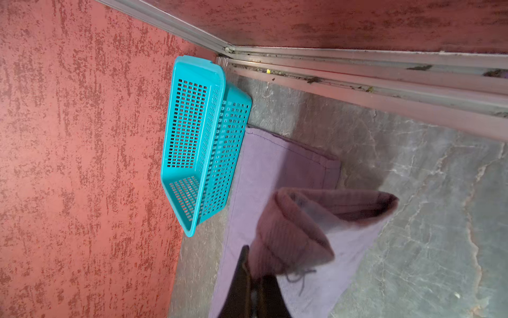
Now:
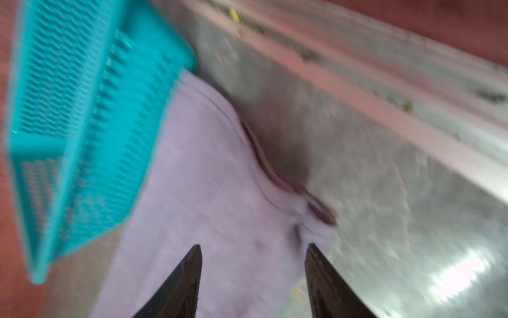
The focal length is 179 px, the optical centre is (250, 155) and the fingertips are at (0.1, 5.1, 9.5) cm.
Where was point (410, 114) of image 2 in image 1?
[371, 93]
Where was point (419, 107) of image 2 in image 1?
[376, 88]
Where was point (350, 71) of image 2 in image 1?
[336, 80]
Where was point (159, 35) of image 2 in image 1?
[235, 95]
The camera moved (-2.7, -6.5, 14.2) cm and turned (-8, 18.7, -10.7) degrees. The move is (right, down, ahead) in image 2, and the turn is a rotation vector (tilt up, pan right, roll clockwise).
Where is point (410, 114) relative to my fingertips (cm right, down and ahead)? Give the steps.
Match in image 1: (371, 93)
Lens distortion: small
Corrected for the turn = (371, 93) rotated by (8, -18.7, 10.7) degrees = (313, 92)
Disparity in x = 313 - 410 = -97 px
Pixels from centre = 313 - 250 = 63 px
Depth = (focal length * move right - pixels from centre * move ahead) / disparity = (179 * (-2.7) - 63 * 14.2) / (-97) = (-483.3 - 894.6) / (-97) = -1377.9 / (-97) = 14.2 cm
Right of the camera: about 12.7 cm
Down from the camera: about -3.0 cm
Offset = (right, down, depth) - fingertips = (12.7, -3.0, 14.2) - (0.1, 5.1, 9.5) = (12.6, -8.1, 4.7) cm
Would the fingertips close on that exact spot? no
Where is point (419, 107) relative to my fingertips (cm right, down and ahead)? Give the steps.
Match in image 1: (376, 88)
Lens distortion: small
Corrected for the turn = (376, 88) rotated by (8, -18.7, 10.7) degrees = (317, 89)
Disparity in x = 317 - 419 = -102 px
Pixels from centre = 317 - 250 = 67 px
Depth = (focal length * move right - pixels from centre * move ahead) / disparity = (179 * (-2.7) - 67 * 14.2) / (-102) = (-483.3 - 951.4) / (-102) = -1434.7 / (-102) = 14.1 cm
Right of the camera: about 13.4 cm
Down from the camera: about -3.5 cm
Offset = (right, down, depth) - fingertips = (13.4, -3.5, 14.1) - (0.1, 5.1, 9.5) = (13.3, -8.6, 4.6) cm
Would the fingertips close on that exact spot? no
